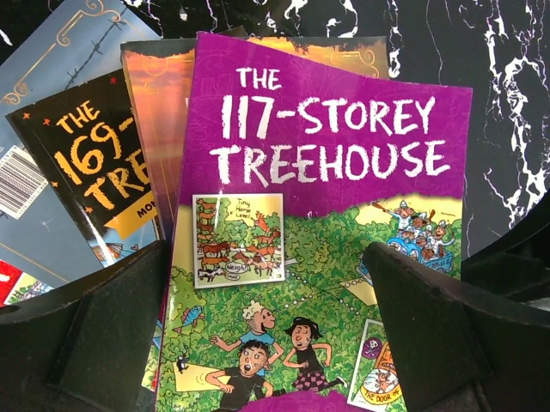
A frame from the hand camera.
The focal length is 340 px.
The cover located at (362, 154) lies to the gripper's right.
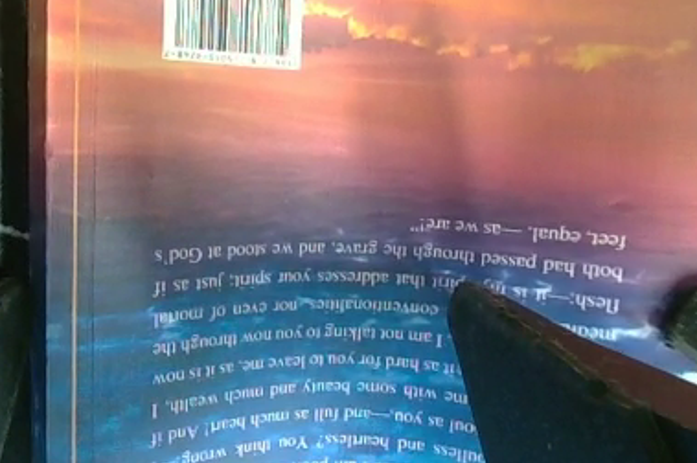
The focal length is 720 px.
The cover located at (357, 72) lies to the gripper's right.
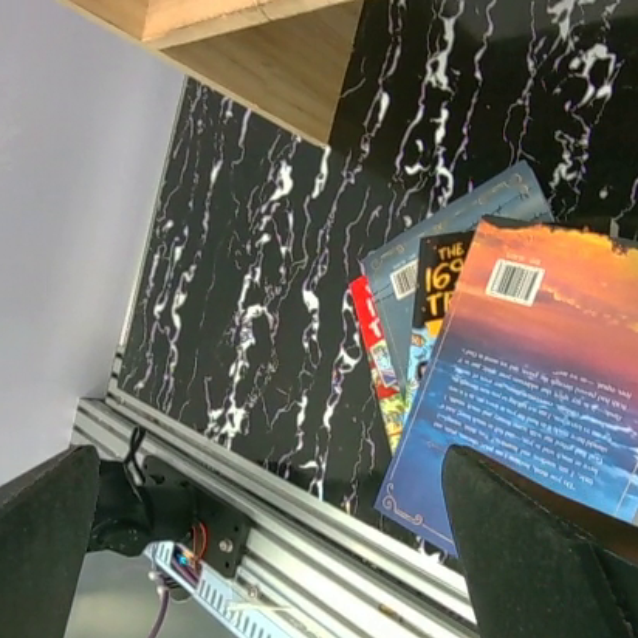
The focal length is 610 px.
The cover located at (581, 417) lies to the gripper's right.
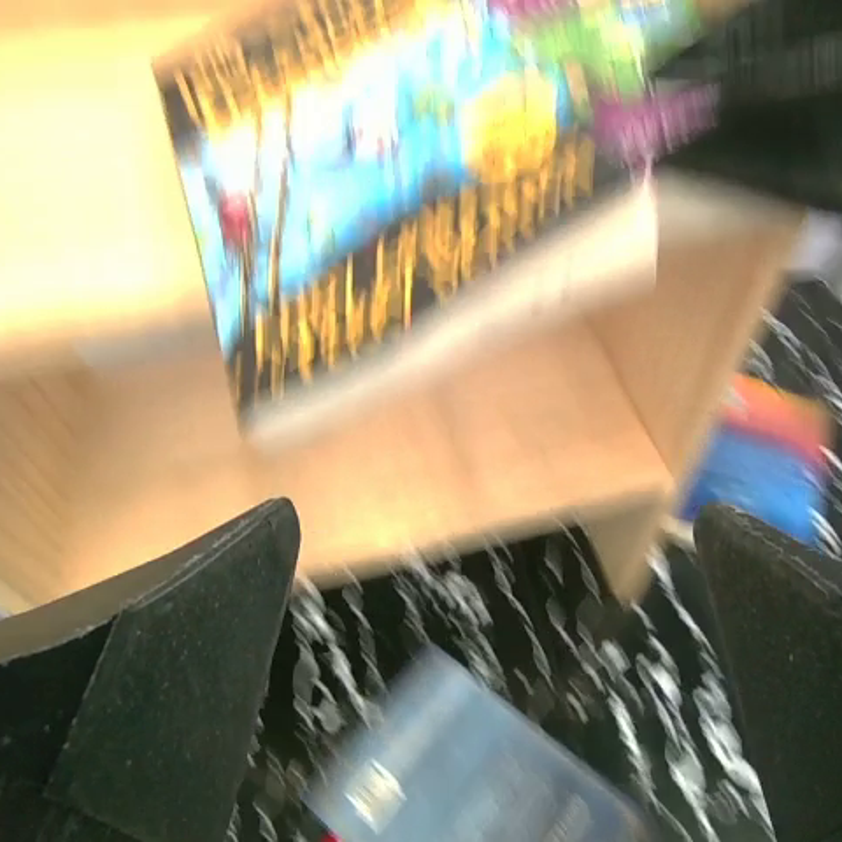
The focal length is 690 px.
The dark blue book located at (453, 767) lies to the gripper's left.
